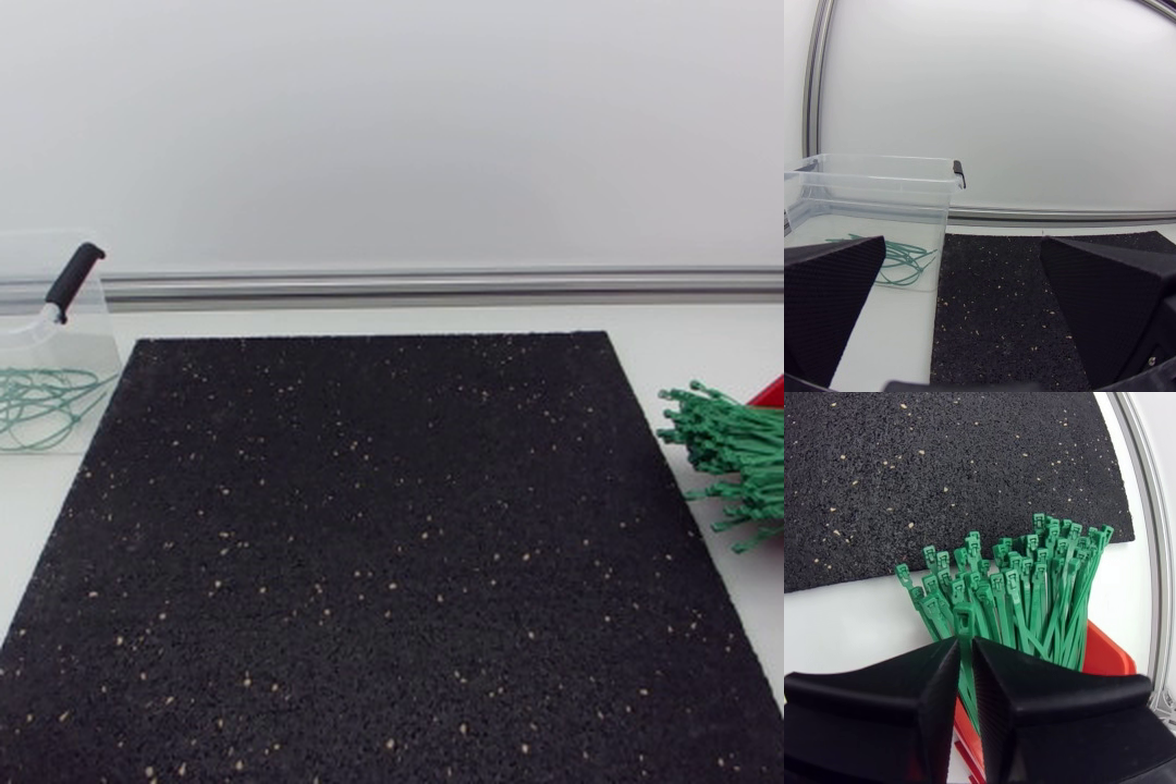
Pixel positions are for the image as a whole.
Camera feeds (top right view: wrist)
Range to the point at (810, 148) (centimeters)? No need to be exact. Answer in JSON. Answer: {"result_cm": 52}
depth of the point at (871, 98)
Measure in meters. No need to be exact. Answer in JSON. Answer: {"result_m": 0.55}
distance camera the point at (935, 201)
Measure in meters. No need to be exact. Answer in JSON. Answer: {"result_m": 0.29}
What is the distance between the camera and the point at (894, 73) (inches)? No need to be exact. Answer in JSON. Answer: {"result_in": 21}
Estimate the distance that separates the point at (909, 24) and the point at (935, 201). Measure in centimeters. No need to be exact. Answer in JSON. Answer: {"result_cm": 50}
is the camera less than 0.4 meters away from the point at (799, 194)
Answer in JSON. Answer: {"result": true}
